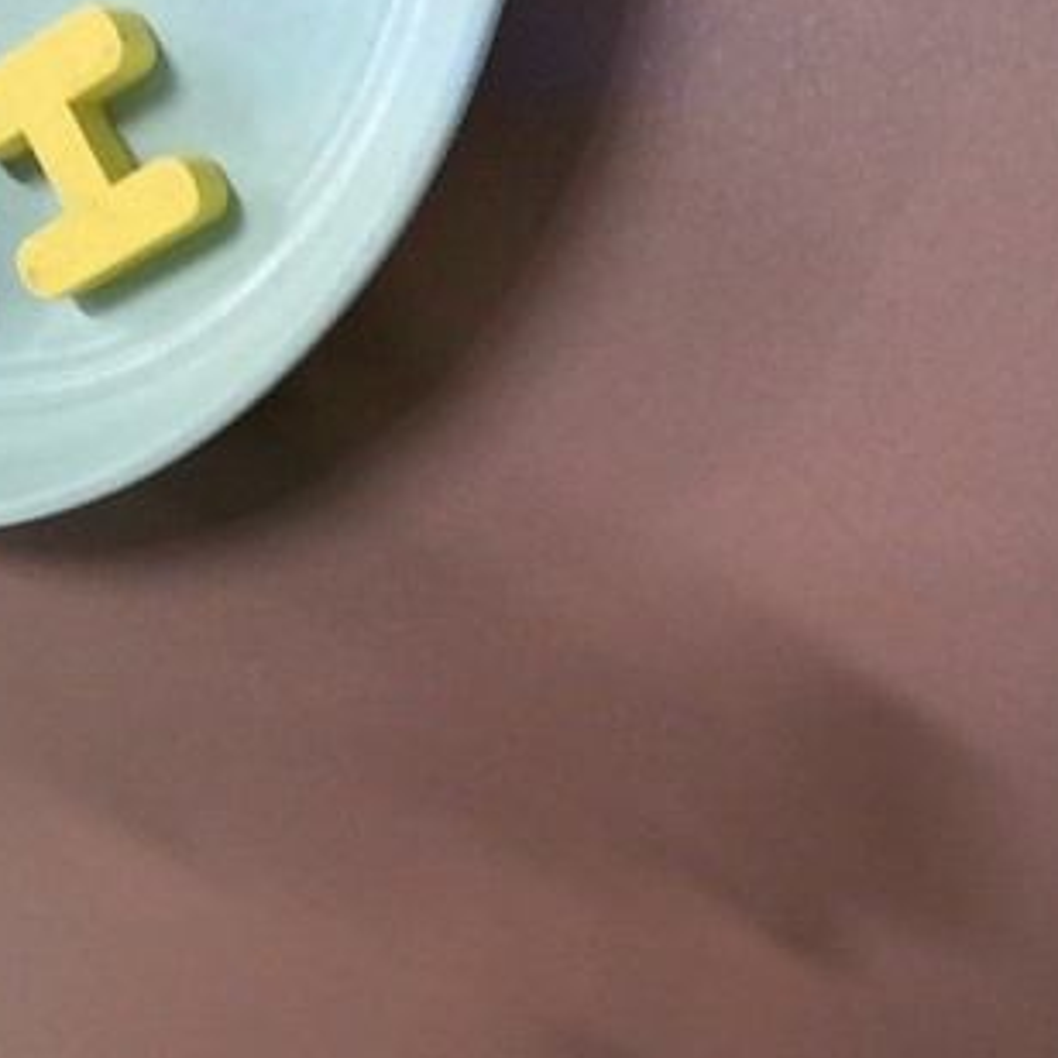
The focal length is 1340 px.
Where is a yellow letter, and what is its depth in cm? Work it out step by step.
Position in the image: (36, 104)
Edge pixels: (26, 46), (143, 256)
Size in pixels = √((143 - 26)² + (256 - 46)²) = 240 px
Real size ≈ 3.0 cm
Distance from the camera = focal length · real size / size in pixels = 1340 · 3.0 / 240 = 16.8 cm
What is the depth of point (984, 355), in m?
0.17
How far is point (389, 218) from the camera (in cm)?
15.5
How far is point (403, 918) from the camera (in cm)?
21.8
